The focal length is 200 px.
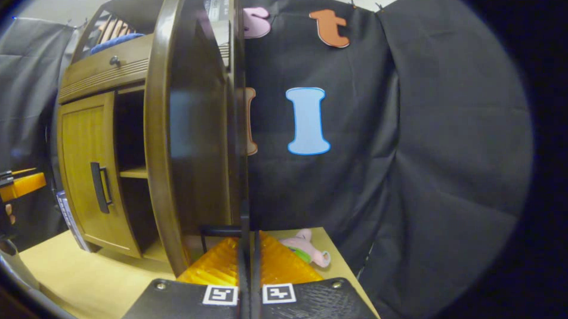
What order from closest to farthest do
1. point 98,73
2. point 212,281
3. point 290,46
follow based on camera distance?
1. point 212,281
2. point 98,73
3. point 290,46

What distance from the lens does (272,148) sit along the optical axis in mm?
744

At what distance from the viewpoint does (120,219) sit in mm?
317

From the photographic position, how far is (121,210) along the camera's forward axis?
316 millimetres

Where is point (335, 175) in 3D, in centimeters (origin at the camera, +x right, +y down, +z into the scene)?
(21.9, 7.4, 78.5)

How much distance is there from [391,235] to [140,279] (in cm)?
103.4

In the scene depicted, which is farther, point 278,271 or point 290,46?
point 290,46

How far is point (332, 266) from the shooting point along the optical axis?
0.500 metres

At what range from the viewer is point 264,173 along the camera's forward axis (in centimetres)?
75.2

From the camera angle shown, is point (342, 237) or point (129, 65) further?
point (342, 237)

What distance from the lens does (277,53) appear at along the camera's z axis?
70.1 centimetres

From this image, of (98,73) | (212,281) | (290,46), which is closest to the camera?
(212,281)

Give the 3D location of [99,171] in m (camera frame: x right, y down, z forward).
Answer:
(-0.405, 0.036, 0.278)

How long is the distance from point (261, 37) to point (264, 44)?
4.4 centimetres

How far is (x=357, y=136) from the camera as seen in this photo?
2.531 ft

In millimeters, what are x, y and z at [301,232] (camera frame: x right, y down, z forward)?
(72, 304, 663)

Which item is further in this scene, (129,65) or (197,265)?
(129,65)

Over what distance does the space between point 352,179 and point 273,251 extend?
2.515 ft

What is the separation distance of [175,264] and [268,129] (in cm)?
67.2

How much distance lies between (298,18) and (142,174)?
975 millimetres

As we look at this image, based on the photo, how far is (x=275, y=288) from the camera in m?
0.066

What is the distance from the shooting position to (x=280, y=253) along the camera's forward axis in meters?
0.106

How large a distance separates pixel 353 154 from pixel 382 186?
248mm
